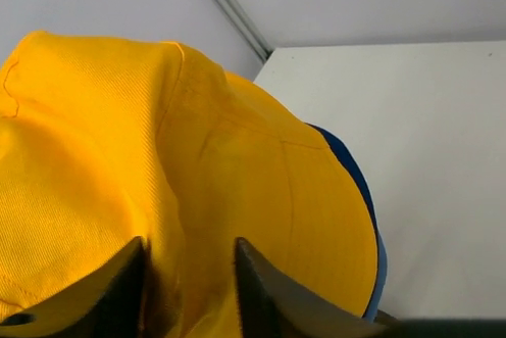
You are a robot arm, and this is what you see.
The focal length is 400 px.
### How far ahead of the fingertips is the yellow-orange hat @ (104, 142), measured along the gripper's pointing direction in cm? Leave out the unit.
2.8

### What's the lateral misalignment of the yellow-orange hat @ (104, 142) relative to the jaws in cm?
left by 3.2

